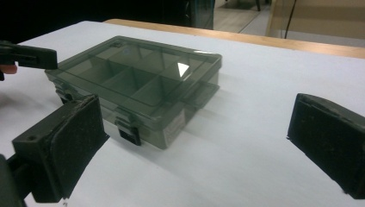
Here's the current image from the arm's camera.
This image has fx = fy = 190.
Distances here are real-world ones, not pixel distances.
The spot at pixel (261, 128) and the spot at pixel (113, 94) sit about 15.9 cm from each other.
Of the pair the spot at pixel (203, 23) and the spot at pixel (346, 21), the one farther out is the spot at pixel (203, 23).
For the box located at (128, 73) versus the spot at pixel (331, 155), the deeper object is the box located at (128, 73).
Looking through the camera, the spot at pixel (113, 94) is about 19.0 cm away.
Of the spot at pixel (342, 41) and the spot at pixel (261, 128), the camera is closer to the spot at pixel (261, 128).
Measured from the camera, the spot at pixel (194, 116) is 22.3 cm away.
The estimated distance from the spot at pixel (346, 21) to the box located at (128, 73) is 146.3 cm.
